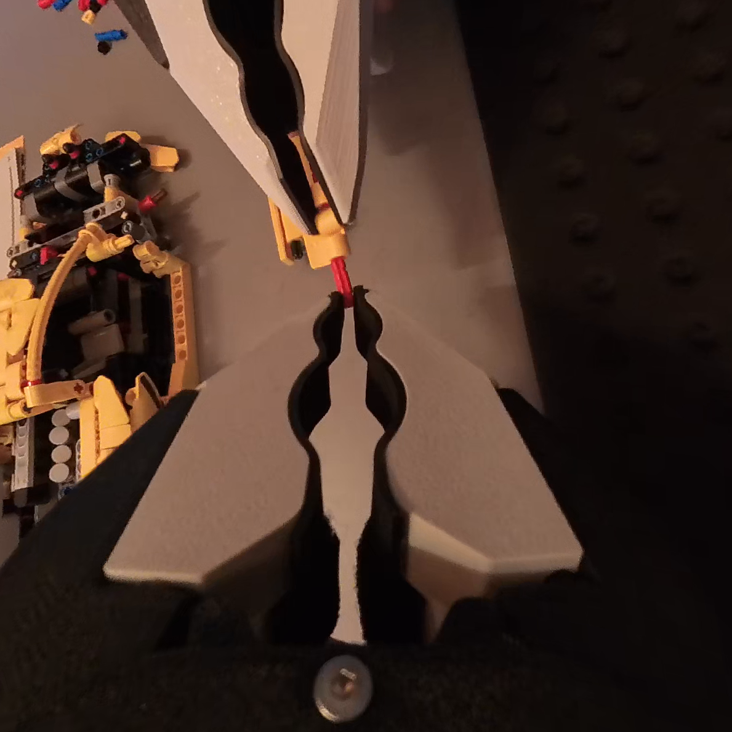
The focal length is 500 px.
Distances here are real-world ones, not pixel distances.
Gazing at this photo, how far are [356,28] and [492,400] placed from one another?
102 millimetres

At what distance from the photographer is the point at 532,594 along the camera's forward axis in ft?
0.211

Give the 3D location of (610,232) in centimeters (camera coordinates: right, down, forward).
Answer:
(8.1, -4.5, 16.5)

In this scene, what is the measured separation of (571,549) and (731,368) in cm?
11.4

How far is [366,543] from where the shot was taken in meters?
0.200

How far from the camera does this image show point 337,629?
0.655 feet

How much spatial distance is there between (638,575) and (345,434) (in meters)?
0.151

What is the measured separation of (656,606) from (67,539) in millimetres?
77

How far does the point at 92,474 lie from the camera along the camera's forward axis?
78 millimetres

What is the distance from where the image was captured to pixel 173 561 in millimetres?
66

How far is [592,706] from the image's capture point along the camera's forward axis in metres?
0.051

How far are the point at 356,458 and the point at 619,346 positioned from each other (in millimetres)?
107

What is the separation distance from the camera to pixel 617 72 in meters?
0.171

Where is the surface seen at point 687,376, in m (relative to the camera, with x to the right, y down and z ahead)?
(0.096, 0.003, 0.151)

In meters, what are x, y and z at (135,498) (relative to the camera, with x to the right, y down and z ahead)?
(-0.034, 0.020, 0.074)

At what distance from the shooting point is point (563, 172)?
17.4 cm

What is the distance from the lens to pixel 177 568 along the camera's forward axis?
0.065 meters
